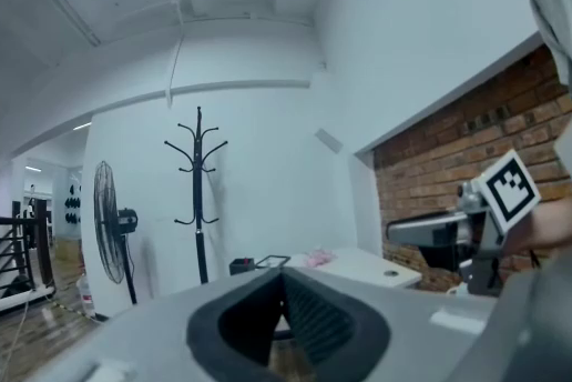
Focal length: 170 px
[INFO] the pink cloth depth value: 80.7 centimetres.
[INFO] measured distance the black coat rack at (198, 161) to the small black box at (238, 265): 66.3 centimetres.
